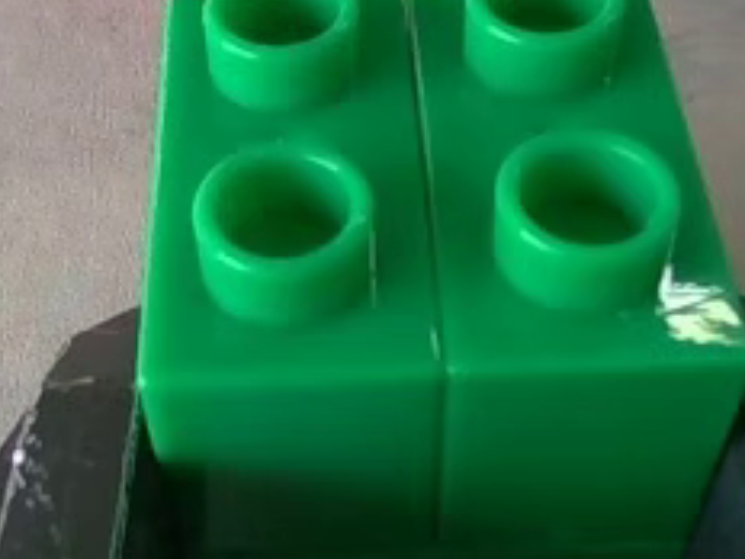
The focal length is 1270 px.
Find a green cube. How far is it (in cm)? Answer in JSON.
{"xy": [293, 306], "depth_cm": 7.1}
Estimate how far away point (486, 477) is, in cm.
7.5
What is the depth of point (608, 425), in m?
0.072
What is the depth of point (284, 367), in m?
0.071
